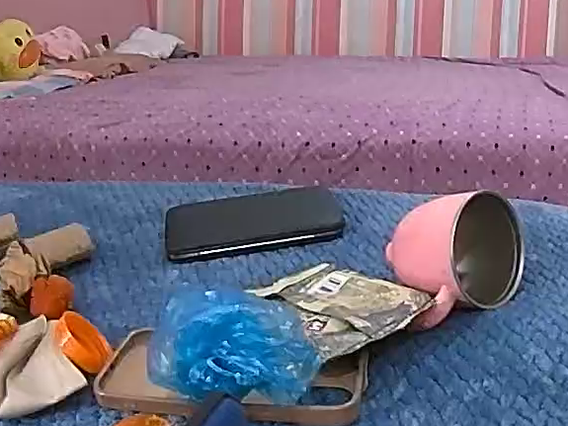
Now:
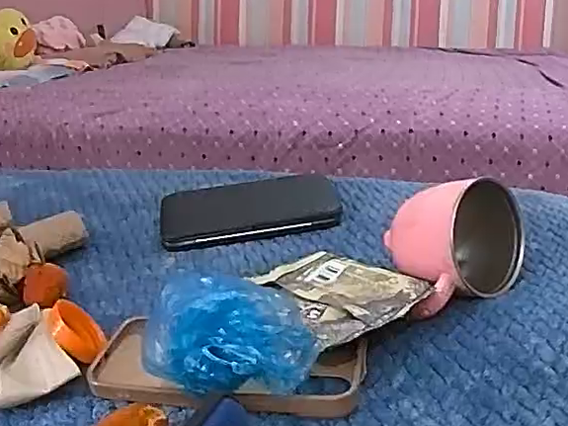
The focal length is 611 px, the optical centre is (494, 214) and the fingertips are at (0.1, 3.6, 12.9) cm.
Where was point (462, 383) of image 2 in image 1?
[462, 394]
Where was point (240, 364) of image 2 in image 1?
[244, 375]
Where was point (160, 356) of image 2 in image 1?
[165, 367]
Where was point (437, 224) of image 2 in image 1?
[437, 237]
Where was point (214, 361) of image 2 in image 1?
[218, 372]
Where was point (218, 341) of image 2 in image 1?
[222, 353]
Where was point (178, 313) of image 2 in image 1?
[182, 326]
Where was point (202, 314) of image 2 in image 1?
[207, 327]
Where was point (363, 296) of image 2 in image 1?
[364, 307]
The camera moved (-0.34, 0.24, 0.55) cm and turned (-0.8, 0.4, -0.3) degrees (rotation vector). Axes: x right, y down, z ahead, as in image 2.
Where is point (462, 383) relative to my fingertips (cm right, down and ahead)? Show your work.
In image 1: (462, 394)
Lens distortion: small
With the camera's turn undone = (462, 394) rotated by (0.8, -0.4, 0.3) degrees = (457, 385)
Disparity in x = 457 - 462 = -5 px, too small to triangulate
Depth ~ 30.7 cm
Right of the camera ~ -1.7 cm
Down from the camera ~ 8.8 cm
From the fingertips = (right, down, depth) - fingertips = (-1.7, 8.8, 30.7) - (0.1, 3.6, 12.9) = (-1.8, 5.2, 17.8) cm
If I closed now, would that point be between the fingertips? no
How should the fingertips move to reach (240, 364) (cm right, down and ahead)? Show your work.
In image 1: (244, 375)
Lens distortion: too large to triangulate
Depth ~ 23.4 cm
Right of the camera ~ -10.6 cm
Down from the camera ~ 6.2 cm
From the fingertips = (right, down, depth) - fingertips = (-10.6, 6.2, 23.4) - (0.1, 3.6, 12.9) = (-10.7, 2.6, 10.5) cm
If I closed now, would that point be between the fingertips? no
